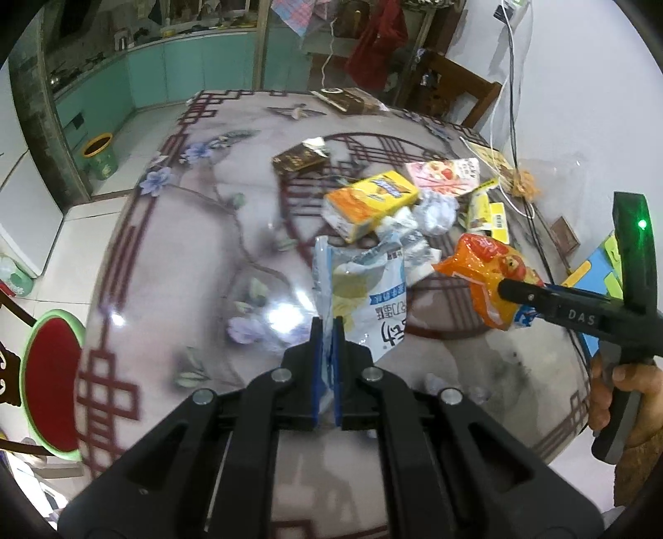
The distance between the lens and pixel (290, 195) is 33.7 centimeters.
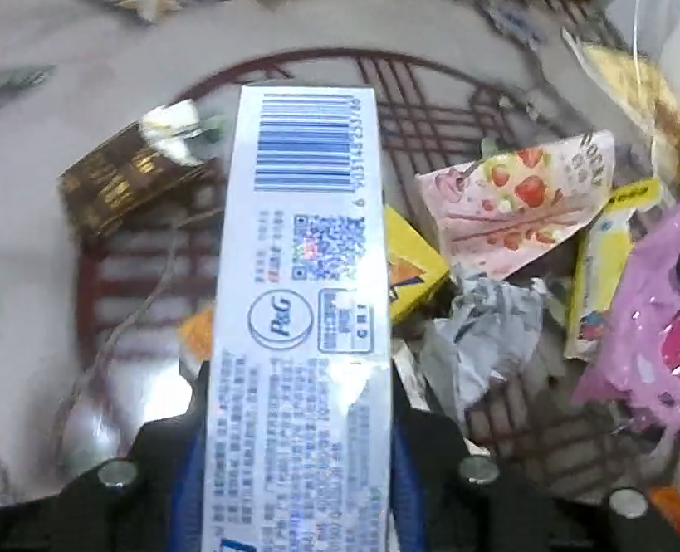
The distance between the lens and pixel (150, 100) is 31.6 centimeters.
